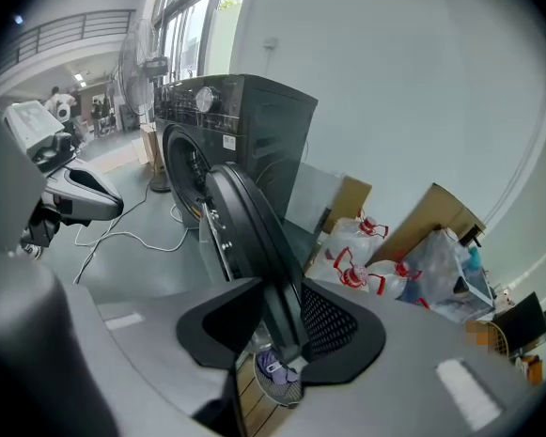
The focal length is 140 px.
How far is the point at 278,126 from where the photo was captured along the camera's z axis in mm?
397

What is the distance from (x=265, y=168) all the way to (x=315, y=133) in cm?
58.6

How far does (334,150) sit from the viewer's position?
0.810 meters

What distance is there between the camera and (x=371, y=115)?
576mm

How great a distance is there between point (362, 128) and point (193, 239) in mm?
1264

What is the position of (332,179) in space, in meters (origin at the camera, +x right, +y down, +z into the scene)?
(0.336, -0.219, 0.749)

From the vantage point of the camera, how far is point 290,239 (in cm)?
100.1

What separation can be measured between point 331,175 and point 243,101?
0.628 meters

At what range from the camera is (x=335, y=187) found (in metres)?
0.768

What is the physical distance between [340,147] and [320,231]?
644 millimetres

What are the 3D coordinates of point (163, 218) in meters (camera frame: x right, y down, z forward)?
(-0.831, 0.007, 0.949)

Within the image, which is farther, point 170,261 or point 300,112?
point 170,261

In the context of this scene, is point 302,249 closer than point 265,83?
No

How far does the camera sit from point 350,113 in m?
0.636

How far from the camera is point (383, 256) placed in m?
0.966

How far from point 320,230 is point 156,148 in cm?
175.2

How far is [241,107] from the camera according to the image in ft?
0.827

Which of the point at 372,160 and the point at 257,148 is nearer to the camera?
the point at 257,148

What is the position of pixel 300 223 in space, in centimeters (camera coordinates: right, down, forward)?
(20.5, 3.6, 105.4)

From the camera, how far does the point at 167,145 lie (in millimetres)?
513

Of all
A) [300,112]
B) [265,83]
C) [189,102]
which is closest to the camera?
[265,83]

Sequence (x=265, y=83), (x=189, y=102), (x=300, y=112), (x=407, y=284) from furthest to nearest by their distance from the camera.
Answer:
1. (x=407, y=284)
2. (x=300, y=112)
3. (x=189, y=102)
4. (x=265, y=83)

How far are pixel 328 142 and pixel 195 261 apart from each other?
1.110 metres
